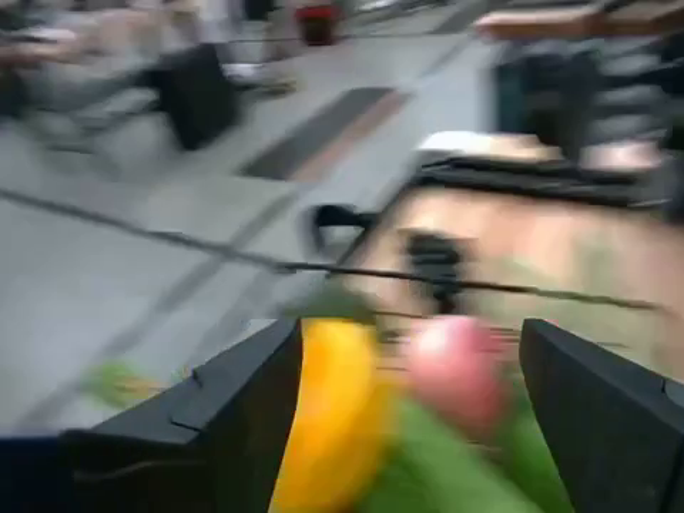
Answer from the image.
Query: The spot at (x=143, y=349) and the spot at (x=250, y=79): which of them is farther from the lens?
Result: The spot at (x=250, y=79).
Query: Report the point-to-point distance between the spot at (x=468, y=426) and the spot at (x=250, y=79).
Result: 4.40 m.
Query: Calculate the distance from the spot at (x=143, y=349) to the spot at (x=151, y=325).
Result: 0.13 m.
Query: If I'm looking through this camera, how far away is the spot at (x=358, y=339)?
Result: 0.26 m.
